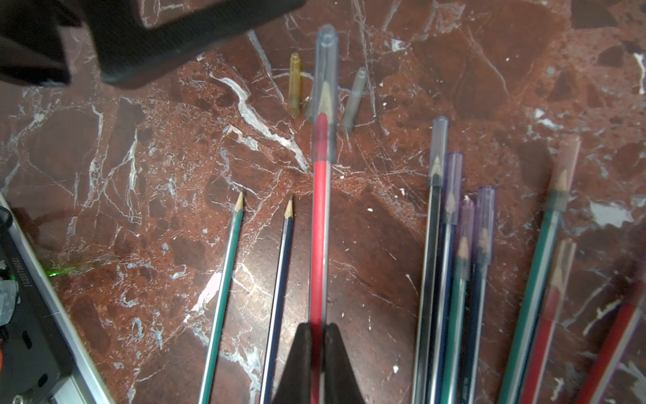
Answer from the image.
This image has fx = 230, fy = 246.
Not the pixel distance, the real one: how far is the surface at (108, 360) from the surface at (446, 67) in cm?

That's roughly 34.0 centimetres.

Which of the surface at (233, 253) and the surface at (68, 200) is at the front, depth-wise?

It looks like the surface at (233, 253) is nearer.

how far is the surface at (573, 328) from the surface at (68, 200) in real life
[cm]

Around 40.0 centimetres, point to point.

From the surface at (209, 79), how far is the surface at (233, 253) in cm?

I'd say 14.7 centimetres.

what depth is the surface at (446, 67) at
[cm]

Looks like 16.9 centimetres.

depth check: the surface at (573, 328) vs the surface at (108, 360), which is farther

The surface at (108, 360) is further away.

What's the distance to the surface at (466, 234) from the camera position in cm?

14.5 centimetres, roughly.

